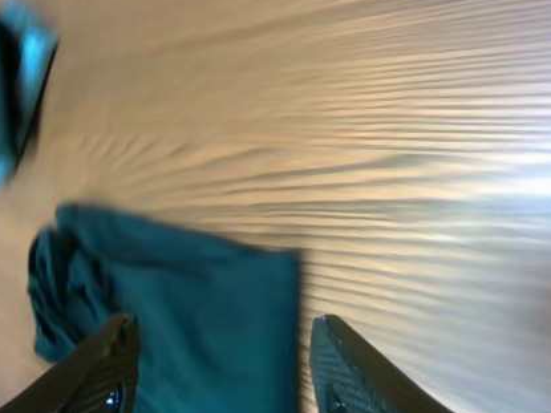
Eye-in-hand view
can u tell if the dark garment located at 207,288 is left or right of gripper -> left
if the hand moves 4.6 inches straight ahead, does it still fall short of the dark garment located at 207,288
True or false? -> true
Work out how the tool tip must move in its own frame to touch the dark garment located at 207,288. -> 0.5 inches to the left, 5.1 inches down, 7.0 inches forward
